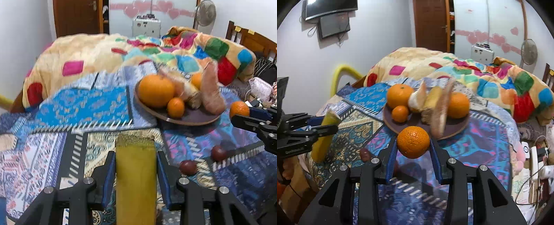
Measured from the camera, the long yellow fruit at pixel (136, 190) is 0.093 metres away.
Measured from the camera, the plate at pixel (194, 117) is 0.239 metres away.
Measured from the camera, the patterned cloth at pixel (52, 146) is 0.190 metres away.
